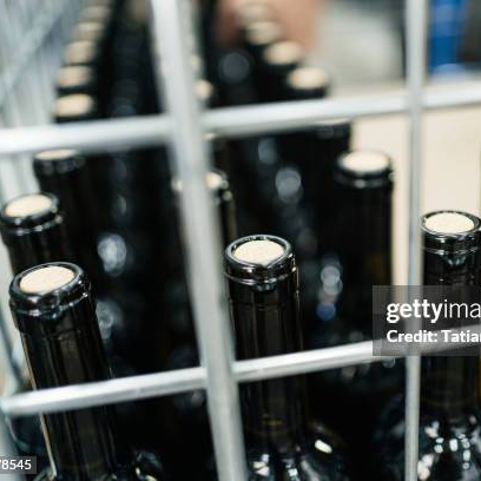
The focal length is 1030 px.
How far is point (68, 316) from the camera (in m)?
0.38
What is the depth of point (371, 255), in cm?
50.6
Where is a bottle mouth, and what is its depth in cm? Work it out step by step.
Pixel: (46, 296)
Edge pixels: (14, 321), (81, 269)
Span in pixels = √((81 - 14)² + (321 - 269)²) = 85 px
Real span ≈ 3.1 cm
Distance = focal length × real span / span in pixels = 1030 × 3.1 / 85 = 37.6 cm
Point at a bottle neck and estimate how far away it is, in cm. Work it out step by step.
Pixel: (76, 427)
Edge pixels: (66, 311), (85, 479)
Span in pixels = √((85 - 66)² + (479 - 311)²) = 169 px
Real span ≈ 6.7 cm
Distance = focal length × real span / span in pixels = 1030 × 6.7 / 169 = 40.8 cm
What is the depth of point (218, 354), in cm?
33.6
